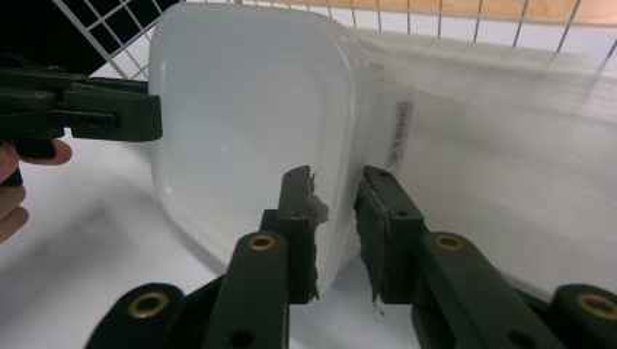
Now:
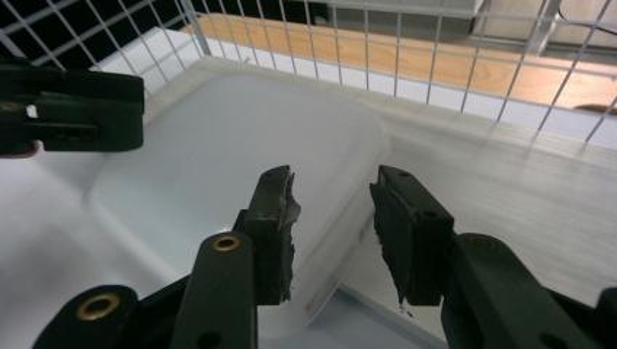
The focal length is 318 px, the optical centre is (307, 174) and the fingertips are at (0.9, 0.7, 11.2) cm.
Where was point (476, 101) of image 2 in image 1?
[532, 32]
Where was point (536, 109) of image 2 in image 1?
[606, 32]
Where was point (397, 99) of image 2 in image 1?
[441, 40]
